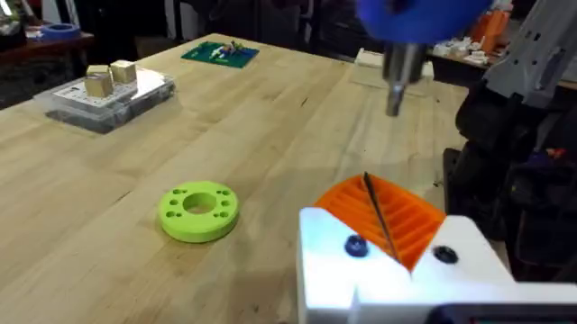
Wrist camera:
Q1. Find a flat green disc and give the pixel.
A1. 199,211

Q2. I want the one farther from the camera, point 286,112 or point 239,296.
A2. point 286,112

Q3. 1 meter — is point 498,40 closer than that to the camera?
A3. No

